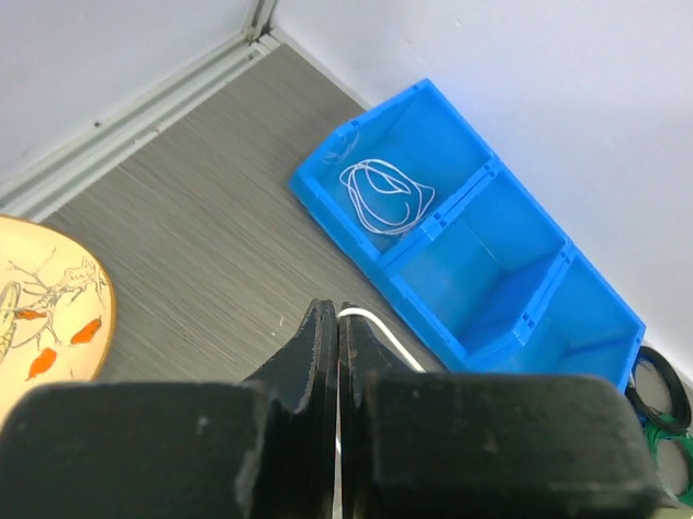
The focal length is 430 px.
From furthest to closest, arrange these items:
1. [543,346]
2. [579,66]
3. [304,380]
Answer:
1. [543,346]
2. [579,66]
3. [304,380]

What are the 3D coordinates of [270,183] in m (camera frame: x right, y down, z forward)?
(-0.094, -0.094, 0.538)

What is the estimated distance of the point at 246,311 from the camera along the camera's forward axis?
0.46 metres

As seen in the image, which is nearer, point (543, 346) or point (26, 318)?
point (26, 318)

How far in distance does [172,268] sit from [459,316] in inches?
14.45

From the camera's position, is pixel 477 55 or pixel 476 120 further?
pixel 476 120

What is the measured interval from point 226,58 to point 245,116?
0.13 meters

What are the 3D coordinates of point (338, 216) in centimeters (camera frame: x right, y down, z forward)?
(-0.9, -4.9, 49.6)

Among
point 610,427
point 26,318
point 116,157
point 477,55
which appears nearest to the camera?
point 610,427

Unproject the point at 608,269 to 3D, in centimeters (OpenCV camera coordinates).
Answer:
(44.0, 1.6, 71.5)

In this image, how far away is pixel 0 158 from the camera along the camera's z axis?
41.8cm

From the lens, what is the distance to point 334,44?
2.178ft

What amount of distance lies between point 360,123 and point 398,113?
122 millimetres

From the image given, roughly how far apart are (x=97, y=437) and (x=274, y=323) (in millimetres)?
443

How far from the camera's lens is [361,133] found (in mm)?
525

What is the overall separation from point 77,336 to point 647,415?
77.5 centimetres

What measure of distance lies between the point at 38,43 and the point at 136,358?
28.5cm

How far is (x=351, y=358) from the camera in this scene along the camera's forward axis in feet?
0.31

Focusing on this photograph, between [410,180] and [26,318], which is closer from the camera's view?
[26,318]

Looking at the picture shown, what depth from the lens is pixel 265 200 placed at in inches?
20.64

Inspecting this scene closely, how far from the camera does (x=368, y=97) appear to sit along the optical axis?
70.1cm

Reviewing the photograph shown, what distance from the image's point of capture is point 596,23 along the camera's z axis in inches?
19.53

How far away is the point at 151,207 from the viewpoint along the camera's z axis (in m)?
0.46
